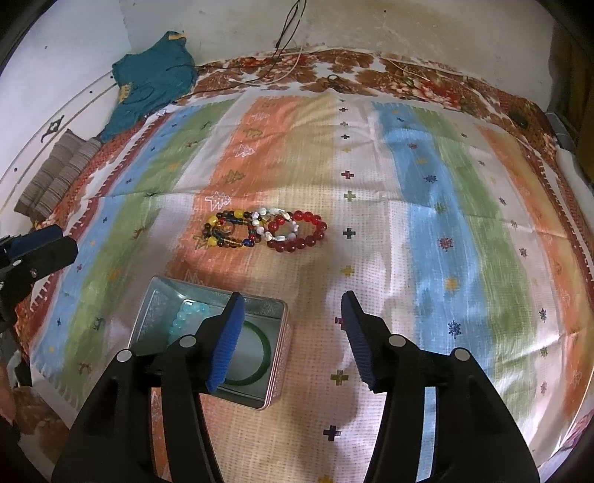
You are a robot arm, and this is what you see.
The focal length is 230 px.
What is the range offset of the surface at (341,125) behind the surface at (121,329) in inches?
8.3
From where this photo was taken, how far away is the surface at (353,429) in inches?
5.9
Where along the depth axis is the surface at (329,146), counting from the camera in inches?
15.0
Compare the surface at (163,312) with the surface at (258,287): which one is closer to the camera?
surface at (163,312)
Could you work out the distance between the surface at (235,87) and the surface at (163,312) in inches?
28.1
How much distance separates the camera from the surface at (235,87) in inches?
23.9
